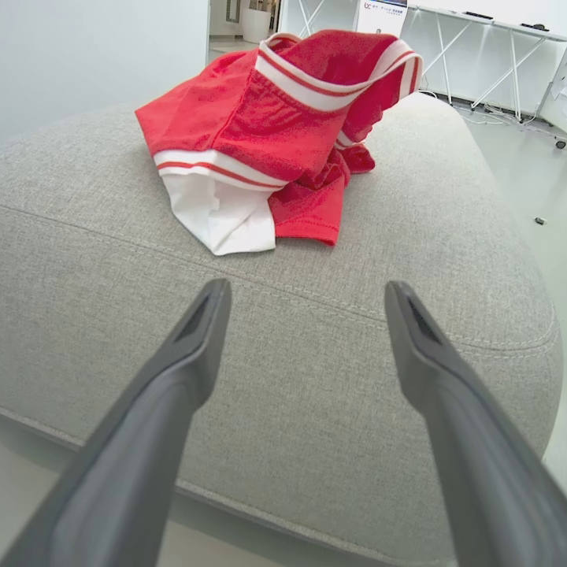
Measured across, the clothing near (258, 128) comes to 13 centimetres.
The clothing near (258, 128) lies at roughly 24 centimetres from the camera.
